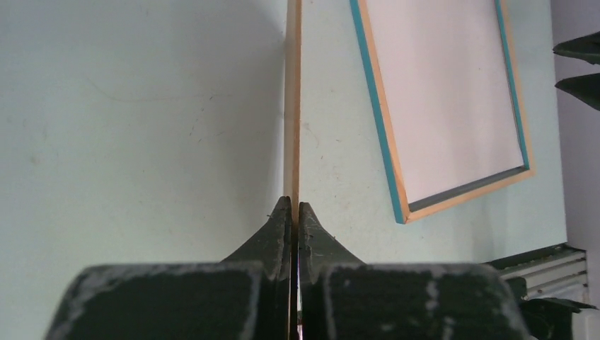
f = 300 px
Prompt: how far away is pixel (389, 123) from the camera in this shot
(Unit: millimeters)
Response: The depth is 492 millimeters.

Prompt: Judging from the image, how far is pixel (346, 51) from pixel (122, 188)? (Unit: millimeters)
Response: Around 371 millimeters, point to point.

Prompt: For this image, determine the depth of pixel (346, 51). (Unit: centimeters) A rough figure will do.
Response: Roughly 48 centimeters from the viewpoint.

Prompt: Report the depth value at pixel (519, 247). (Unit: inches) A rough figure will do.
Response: Looks like 24 inches.

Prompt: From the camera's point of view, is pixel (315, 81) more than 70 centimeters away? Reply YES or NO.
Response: NO

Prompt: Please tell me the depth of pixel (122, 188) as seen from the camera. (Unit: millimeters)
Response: That's 364 millimeters.

